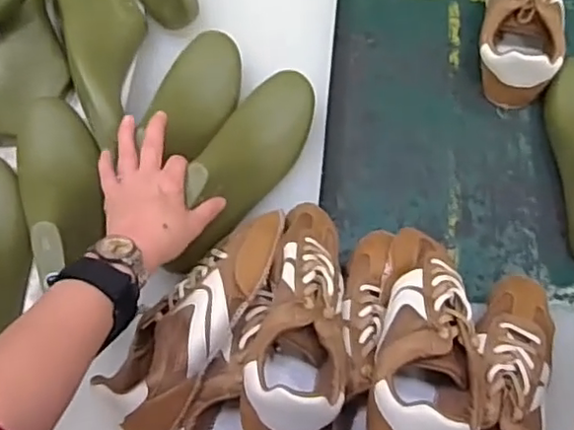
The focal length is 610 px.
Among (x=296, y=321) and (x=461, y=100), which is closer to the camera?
(x=296, y=321)

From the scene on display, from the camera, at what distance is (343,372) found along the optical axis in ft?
1.69

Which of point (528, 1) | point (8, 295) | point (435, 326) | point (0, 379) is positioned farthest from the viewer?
point (528, 1)

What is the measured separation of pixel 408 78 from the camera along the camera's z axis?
2.513 ft

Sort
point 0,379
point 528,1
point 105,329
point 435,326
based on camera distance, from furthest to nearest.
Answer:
point 528,1 > point 435,326 > point 105,329 > point 0,379

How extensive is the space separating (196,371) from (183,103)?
280 mm

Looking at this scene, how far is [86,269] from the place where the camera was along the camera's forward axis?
48.1cm

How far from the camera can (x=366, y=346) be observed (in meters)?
0.54

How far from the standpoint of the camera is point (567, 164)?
26.75 inches

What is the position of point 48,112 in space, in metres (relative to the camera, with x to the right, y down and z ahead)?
(-0.254, -0.109, 0.659)

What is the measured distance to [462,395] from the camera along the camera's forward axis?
1.743 feet

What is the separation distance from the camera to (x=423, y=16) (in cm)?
79.3

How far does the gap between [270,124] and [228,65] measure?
100 mm

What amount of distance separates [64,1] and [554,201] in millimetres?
589

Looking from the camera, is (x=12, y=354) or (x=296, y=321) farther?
(x=296, y=321)

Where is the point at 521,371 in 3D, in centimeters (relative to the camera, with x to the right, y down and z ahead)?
(21.0, 14.0, 54.2)

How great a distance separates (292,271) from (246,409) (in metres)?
0.12

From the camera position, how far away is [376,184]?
71.7 cm

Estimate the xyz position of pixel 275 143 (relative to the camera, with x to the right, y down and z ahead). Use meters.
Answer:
(-0.012, -0.073, 0.629)

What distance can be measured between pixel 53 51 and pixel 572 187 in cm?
59.3

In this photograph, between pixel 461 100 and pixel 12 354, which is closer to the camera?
pixel 12 354

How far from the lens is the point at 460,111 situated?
74.5 centimetres

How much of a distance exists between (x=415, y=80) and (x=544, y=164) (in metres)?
0.19
